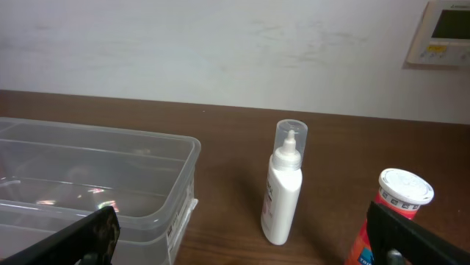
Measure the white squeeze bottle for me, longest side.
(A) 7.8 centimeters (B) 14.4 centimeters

B

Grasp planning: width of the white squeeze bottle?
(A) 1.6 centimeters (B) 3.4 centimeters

B

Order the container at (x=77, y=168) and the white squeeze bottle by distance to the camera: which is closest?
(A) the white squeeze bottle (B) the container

A

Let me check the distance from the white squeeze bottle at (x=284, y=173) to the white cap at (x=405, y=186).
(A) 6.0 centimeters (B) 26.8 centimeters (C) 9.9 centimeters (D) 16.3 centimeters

C

